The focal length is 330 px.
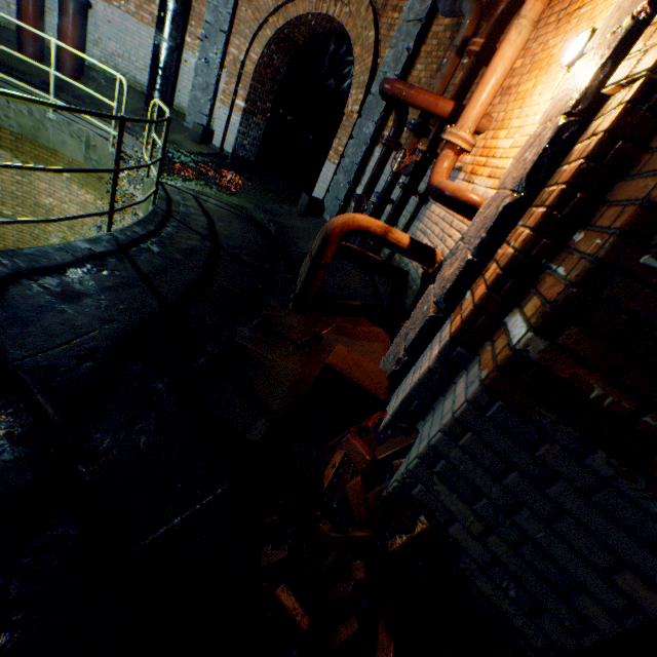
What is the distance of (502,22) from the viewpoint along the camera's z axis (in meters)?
3.68

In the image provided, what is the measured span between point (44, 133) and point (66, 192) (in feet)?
3.93

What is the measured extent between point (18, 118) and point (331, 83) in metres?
8.57

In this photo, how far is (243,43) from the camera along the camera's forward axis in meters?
8.16

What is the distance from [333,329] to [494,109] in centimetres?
307

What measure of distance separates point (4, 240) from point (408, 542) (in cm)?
1107

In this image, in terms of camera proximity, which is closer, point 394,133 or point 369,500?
point 369,500

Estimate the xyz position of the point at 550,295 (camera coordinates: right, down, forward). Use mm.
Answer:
(792, -119, 1170)

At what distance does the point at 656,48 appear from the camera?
1.07 meters

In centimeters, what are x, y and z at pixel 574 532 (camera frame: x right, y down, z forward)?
(88, 73, 118)

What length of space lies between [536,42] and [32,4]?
11.1 metres

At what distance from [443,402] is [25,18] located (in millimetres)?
12577

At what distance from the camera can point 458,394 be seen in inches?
58.2

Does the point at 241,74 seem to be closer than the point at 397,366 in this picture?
No

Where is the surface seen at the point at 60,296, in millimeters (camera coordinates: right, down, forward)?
(-2161, -260, 2645)

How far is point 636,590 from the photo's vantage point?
1090mm

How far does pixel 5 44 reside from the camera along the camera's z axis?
8.09m

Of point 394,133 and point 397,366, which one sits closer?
point 397,366

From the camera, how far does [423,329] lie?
2.14 m

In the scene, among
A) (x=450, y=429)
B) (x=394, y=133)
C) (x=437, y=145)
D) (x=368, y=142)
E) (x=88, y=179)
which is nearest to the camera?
(x=450, y=429)

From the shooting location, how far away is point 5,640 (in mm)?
1309

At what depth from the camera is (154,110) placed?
8.91 meters

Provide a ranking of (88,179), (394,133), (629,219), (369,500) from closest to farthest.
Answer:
(629,219), (369,500), (394,133), (88,179)
